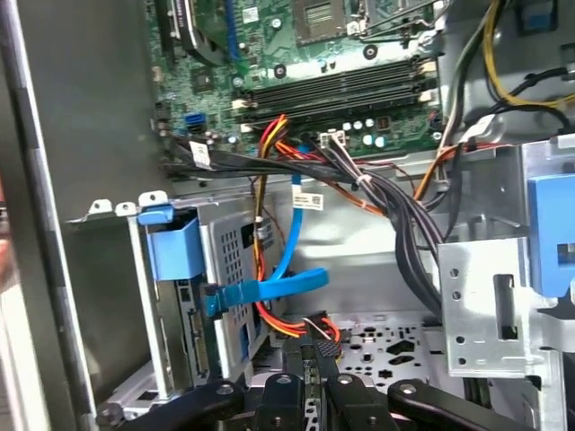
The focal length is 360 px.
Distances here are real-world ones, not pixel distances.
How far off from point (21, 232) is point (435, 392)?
0.211 meters

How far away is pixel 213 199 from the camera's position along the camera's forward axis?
0.228 meters

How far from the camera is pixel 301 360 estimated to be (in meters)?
0.138

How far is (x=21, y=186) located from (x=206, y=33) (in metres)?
0.161

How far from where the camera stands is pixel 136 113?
0.985ft

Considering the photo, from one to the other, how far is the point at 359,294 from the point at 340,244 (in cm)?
5.0

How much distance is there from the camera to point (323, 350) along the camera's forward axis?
0.492 ft

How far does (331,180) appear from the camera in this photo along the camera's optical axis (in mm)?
250

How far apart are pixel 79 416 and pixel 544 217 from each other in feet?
0.833

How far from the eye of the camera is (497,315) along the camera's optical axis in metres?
0.150

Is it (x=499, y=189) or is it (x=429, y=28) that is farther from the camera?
(x=429, y=28)

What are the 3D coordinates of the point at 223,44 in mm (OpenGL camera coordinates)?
(-50, 141, -286)

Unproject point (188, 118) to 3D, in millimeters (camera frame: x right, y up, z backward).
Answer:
(-88, 91, -321)

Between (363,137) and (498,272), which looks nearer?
(498,272)

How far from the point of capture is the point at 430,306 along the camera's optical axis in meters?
0.188

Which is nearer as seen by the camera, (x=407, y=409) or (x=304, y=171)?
(x=407, y=409)

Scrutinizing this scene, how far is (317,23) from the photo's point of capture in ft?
0.948

